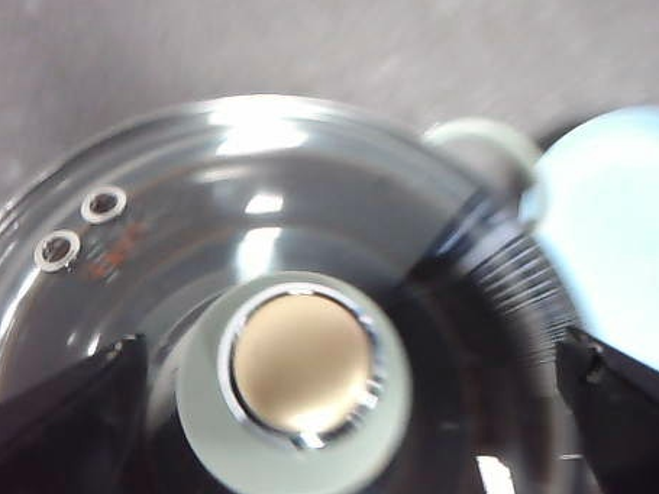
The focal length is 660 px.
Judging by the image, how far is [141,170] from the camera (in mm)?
271

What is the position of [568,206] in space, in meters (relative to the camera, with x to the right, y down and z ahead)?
(0.154, -0.026, 0.418)

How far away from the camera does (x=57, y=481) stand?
0.102 meters

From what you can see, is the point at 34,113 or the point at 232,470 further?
the point at 34,113

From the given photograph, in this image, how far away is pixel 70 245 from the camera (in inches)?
10.34

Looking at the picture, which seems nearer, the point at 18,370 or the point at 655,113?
the point at 18,370

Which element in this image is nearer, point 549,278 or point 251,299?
point 251,299

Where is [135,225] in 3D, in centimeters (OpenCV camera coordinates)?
(-7.9, -0.9, 27.1)

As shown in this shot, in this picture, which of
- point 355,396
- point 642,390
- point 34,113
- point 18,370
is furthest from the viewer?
point 34,113

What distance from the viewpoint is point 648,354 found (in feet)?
1.285

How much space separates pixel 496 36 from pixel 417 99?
82mm

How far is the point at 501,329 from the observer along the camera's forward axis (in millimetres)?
278

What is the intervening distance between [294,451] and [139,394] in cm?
7.3

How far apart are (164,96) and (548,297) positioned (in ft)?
0.897

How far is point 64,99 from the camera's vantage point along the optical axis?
1.361 feet

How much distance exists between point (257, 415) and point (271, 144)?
0.420 ft

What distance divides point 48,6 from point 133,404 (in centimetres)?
39.4

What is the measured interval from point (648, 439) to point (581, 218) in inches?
13.35

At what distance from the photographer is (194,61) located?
0.432 metres

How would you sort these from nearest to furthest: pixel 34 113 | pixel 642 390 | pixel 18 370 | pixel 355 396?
pixel 642 390 < pixel 355 396 < pixel 18 370 < pixel 34 113

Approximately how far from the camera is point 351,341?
0.633ft

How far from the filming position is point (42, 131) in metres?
0.406

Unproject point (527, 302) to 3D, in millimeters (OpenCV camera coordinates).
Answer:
(83, 23, 274)
